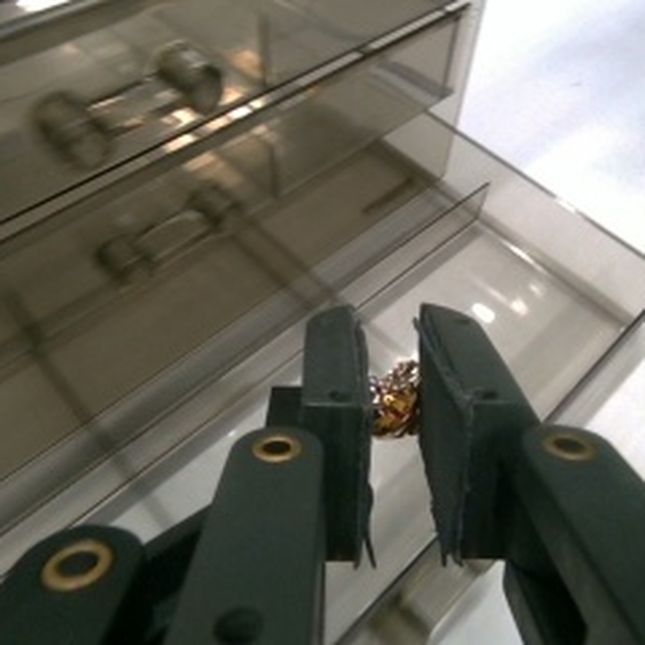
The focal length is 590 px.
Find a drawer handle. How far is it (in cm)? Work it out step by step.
Position in the image: (79, 127)
Endpoints: (49, 142), (211, 63)
Apparent size = sqrt((211 - 49)^2 + (142 - 63)^2) = 180 px
Actual size ≈ 3.3 cm
Depth = focal length * actual size / apparent size = 590 * 3.3 / 180 = 10.8 cm
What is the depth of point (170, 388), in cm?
17.0
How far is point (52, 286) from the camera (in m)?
0.12
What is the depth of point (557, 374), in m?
0.18
